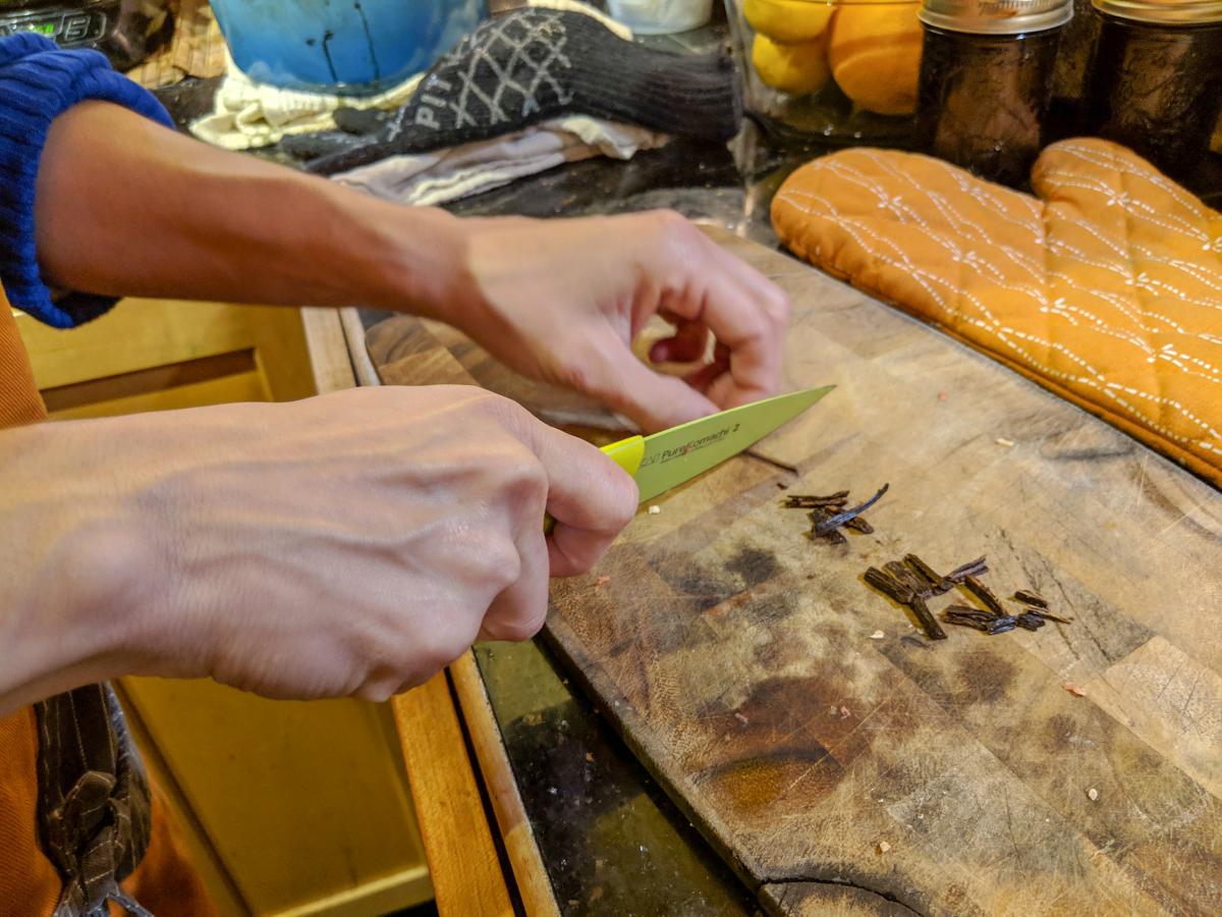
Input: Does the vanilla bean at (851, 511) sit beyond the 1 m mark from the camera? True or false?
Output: False
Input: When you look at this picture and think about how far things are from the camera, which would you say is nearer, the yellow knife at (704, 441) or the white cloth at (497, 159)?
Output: The yellow knife is nearer the lens.
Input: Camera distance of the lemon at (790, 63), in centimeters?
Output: Depth: 81.9 cm.
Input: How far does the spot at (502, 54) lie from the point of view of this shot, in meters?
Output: Around 0.814 m.
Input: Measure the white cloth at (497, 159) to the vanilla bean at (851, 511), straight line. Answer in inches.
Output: Approximately 16.4 in.
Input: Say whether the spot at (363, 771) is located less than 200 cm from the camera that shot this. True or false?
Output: True
